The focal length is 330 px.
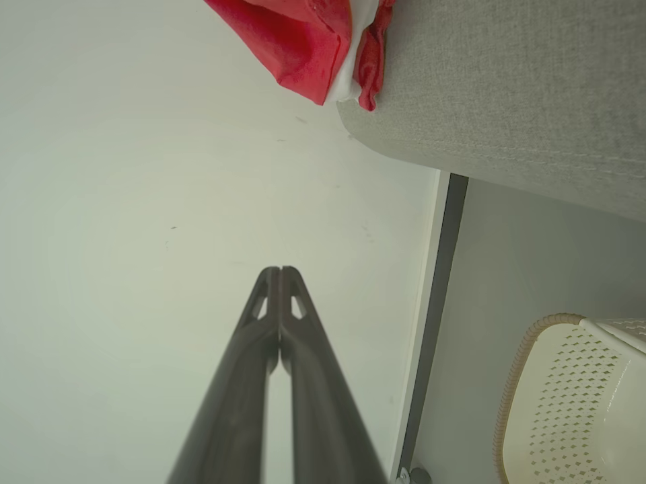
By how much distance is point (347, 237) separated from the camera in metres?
0.708

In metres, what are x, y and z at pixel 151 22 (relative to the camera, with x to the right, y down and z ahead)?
(-0.259, -0.333, 0.493)

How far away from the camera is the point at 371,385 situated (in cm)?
89.3

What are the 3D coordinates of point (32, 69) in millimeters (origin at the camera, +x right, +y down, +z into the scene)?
(-442, -266, 468)

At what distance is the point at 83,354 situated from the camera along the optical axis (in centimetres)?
65.6

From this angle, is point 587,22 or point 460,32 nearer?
point 587,22

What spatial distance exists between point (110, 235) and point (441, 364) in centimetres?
81.9

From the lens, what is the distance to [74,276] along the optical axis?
0.594 meters

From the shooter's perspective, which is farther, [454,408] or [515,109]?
[454,408]

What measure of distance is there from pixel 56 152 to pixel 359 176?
534 millimetres

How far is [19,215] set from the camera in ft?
1.745

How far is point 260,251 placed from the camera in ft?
2.202

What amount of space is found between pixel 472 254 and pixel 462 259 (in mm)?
34

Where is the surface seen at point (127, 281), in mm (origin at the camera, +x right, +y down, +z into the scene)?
(-393, 78, 624)

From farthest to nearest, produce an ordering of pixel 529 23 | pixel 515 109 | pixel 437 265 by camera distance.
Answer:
pixel 437 265 > pixel 515 109 > pixel 529 23

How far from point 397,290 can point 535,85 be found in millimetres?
660

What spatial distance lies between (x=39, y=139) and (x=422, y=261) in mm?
772

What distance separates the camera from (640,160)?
0.135m

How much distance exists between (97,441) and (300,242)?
0.738m

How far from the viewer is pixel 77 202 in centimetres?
55.1

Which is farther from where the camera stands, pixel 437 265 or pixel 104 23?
pixel 437 265

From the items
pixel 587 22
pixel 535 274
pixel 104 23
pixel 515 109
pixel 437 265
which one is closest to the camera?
pixel 587 22

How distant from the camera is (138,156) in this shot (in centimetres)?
55.2
